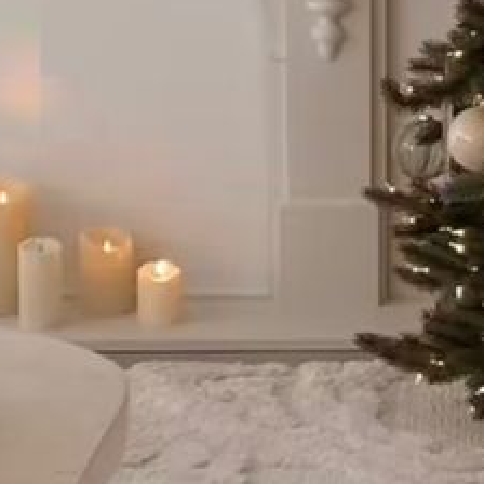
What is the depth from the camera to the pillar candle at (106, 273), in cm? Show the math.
Edges: (106, 227), (106, 318)
True size parallel to the image plane ≈ 18.2 cm
Size in the image = 318 − 227 = 91 px
Focal length ≈ 2040 px
Depth = focal length × true size ÷ size in the image = 2040 × 18.2 ÷ 91 = 408.0 cm
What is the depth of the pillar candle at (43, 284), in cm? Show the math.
Edges: (39, 236), (39, 332)
True size parallel to the image plane ≈ 18.9 cm
Size in the image = 332 − 236 = 96 px
Depth = focal length × true size ÷ size in the image = 2040 × 18.9 ÷ 96 = 401.6 cm
